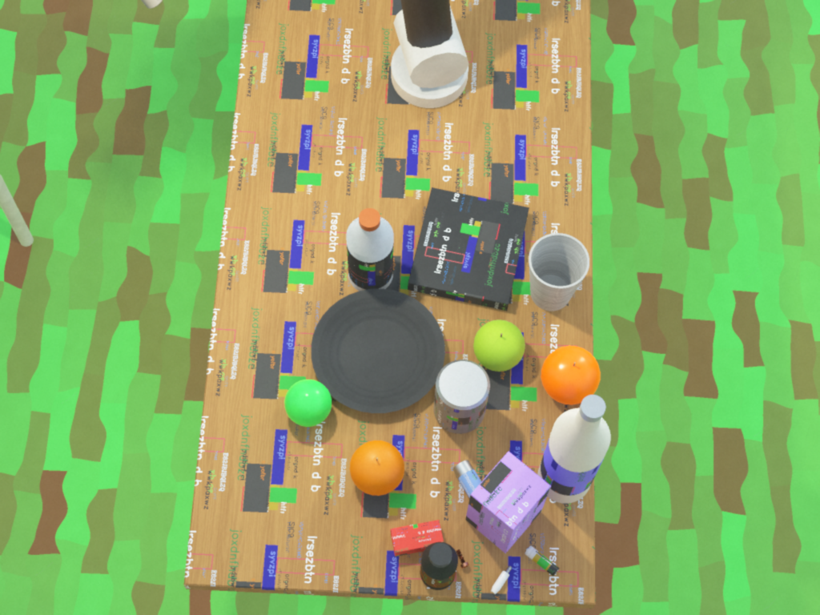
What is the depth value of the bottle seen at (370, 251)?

1.99 m

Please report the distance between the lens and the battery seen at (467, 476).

1.97 m

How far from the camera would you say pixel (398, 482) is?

1.95 m

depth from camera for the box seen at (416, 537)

1.94 m

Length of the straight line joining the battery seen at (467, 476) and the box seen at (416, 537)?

0.11 m

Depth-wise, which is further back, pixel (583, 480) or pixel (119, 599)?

pixel (119, 599)

